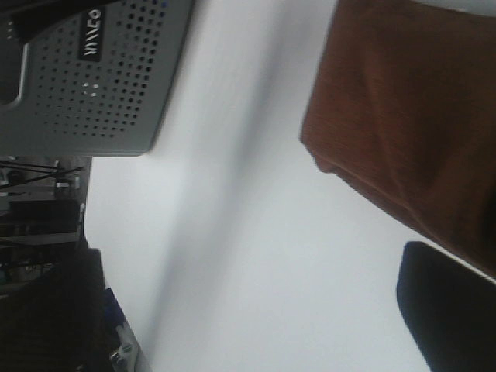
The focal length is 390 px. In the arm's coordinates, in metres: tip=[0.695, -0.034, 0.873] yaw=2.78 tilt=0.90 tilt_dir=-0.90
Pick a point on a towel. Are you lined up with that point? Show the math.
Towel: pixel (411, 131)
Spot straight below the gripper: (424, 238)
Offset right in the picture ~ 0.017 m (measured parallel to the ground, though from here the point appears left of the landing spot)
Offset up in the picture ~ 0.051 m
Picture right, in the arm's axes = (cos(yaw), sin(yaw)) = (cos(2.78), sin(2.78)) = (-0.935, 0.354)
Picture up, in the arm's axes = (-sin(yaw), cos(yaw)) = (-0.354, -0.935)
Move = offset right * picture right + offset up * picture up = 0.017 * (-0.935, 0.354) + 0.051 * (-0.354, -0.935) = (-0.034, -0.042) m
Goal = tip + move = (0.695, -0.034) + (-0.034, -0.042) = (0.661, -0.076) m
Length of the move = sqrt((-0.034)**2 + (-0.042)**2) = 0.054 m
Lined up (within 0.02 m)? 0.054 >= 0.02, so no
